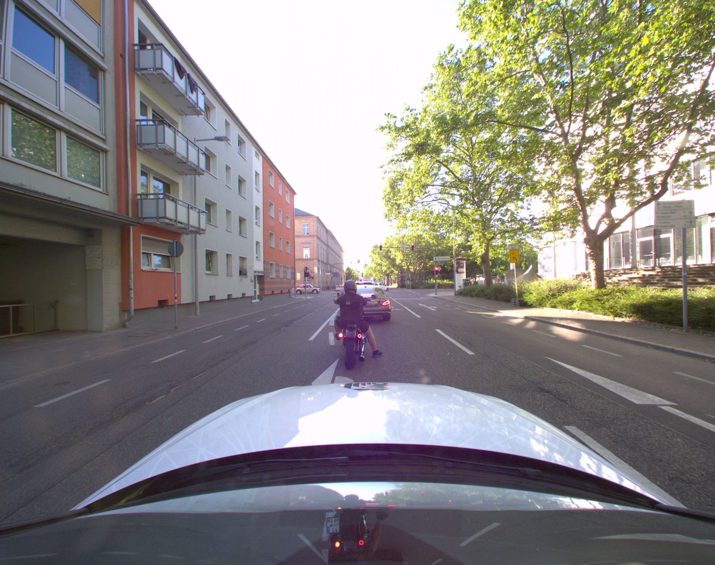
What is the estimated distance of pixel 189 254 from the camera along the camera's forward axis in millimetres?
12806

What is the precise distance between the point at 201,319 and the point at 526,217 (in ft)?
73.9

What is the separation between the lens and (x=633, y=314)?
29.3ft

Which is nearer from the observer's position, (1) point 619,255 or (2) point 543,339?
(2) point 543,339

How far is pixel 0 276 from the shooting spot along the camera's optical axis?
9124mm

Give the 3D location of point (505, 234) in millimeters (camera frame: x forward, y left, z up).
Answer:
(20534, -10946, 3513)

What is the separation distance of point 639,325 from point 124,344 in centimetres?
1511

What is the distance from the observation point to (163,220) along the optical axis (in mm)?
9981

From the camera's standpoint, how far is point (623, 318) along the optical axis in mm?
9129

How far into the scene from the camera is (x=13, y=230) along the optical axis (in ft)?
23.2

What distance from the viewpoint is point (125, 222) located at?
8.75 m

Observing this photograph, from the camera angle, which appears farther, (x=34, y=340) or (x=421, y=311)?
(x=421, y=311)

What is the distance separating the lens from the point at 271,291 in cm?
2375

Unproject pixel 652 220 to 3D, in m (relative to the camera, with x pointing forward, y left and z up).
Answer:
(7.20, -7.81, 1.60)

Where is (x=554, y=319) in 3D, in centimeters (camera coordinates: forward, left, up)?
(995, -714, -143)

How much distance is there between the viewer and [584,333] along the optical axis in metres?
7.96

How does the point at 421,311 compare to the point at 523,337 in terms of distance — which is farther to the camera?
the point at 421,311

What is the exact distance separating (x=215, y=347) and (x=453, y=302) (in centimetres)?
1737

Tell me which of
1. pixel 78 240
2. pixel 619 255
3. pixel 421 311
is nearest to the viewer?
pixel 78 240

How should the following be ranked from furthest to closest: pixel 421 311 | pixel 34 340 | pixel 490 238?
pixel 490 238
pixel 421 311
pixel 34 340

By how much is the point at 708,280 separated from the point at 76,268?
2596 cm

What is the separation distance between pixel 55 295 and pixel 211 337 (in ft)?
19.4

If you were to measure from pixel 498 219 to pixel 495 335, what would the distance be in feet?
41.6
